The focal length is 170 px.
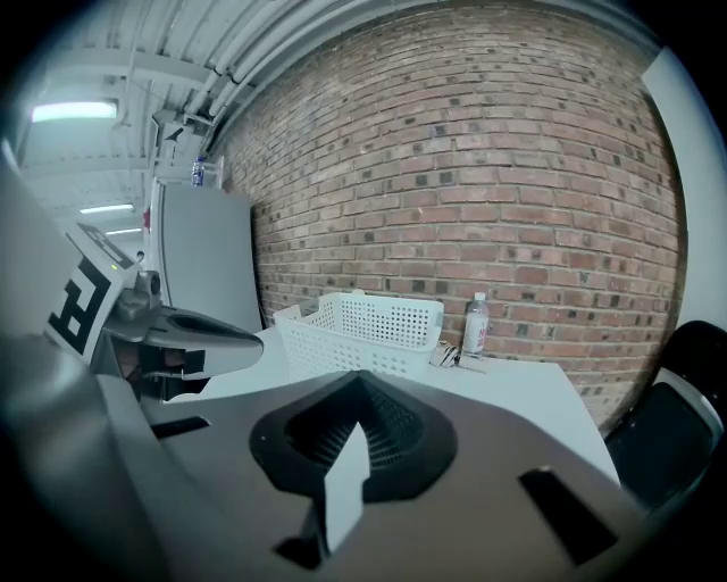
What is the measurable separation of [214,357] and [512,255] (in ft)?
2.136

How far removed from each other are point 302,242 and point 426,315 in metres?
0.653

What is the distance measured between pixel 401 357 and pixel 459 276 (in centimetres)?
38.5

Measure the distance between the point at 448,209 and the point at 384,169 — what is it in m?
0.269

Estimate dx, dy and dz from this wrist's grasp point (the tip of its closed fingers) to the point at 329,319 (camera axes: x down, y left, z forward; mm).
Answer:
(47, 106, 445)

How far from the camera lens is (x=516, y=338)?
438 millimetres

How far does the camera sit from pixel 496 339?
471mm

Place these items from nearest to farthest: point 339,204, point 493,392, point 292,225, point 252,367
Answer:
point 493,392 → point 252,367 → point 339,204 → point 292,225

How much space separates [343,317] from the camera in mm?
577

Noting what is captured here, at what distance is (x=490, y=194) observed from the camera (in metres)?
0.405

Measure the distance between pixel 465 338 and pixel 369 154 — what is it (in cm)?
73.2

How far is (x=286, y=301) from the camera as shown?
942 millimetres

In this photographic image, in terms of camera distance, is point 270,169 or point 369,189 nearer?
point 369,189

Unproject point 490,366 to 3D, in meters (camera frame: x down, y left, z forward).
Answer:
(0.243, -0.395, 0.444)

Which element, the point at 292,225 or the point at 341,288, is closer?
the point at 341,288

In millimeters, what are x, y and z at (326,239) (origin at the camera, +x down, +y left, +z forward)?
(-218, 164, 719)

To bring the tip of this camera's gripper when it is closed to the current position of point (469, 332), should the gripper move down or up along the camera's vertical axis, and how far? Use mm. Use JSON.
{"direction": "down", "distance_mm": 77}

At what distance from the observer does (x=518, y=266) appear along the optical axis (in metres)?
0.406

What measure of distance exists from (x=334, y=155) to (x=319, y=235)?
360 millimetres

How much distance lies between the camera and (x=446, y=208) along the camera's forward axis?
47.6 centimetres

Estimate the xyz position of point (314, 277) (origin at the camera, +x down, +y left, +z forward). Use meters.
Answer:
(-0.055, 0.240, 0.798)

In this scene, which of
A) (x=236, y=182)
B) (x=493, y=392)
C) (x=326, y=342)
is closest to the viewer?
(x=326, y=342)

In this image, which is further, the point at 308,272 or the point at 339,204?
the point at 308,272

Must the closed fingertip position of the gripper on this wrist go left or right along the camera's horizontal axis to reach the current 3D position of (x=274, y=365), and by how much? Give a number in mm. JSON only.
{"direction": "left", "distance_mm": 291}

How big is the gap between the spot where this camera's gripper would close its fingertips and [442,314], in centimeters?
29.5

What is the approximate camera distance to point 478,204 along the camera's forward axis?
16.85 inches

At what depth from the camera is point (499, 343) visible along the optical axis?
1.537 ft
